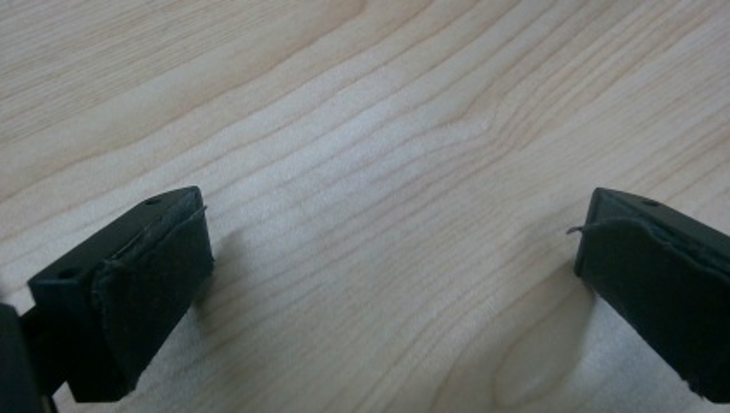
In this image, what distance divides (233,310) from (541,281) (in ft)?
0.26

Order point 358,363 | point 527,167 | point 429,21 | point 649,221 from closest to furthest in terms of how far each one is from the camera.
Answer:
point 649,221, point 358,363, point 527,167, point 429,21

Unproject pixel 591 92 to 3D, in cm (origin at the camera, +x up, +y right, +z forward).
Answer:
(3.8, 7.4, 12.2)

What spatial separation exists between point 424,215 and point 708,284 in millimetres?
60

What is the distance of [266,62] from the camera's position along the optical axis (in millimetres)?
123

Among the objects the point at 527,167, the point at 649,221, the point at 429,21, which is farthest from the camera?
the point at 429,21

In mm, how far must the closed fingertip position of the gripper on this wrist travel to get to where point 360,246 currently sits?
18

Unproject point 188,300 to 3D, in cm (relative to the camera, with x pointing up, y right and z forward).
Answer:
(-2.0, -3.7, 7.8)

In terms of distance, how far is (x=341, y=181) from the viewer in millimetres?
107

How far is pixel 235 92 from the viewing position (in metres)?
0.12

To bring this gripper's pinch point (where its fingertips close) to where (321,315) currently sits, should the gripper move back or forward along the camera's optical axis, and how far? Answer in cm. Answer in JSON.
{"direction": "back", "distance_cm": 2.1}

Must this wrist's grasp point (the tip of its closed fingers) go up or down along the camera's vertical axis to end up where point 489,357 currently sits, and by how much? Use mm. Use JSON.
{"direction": "down", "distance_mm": 29}

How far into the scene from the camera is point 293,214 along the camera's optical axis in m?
0.10

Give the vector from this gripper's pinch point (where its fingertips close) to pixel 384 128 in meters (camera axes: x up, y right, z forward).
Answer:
(0.032, -0.004, 0.001)

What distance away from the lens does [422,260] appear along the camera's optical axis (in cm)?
9.8

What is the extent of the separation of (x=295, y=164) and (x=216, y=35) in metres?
0.06

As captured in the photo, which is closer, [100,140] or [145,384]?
[145,384]

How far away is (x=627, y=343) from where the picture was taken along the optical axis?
9.1 cm

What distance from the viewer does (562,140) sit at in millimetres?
114

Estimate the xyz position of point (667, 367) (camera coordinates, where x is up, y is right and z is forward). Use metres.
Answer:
(-0.039, 0.072, 0.089)

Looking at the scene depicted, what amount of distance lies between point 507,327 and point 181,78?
122 millimetres

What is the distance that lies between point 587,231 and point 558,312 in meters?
0.02

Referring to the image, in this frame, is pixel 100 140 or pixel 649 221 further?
pixel 100 140

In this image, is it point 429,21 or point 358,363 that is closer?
point 358,363

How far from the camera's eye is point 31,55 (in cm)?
12.2

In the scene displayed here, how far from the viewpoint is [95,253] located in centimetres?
5.9

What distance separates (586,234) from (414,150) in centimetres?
5.1
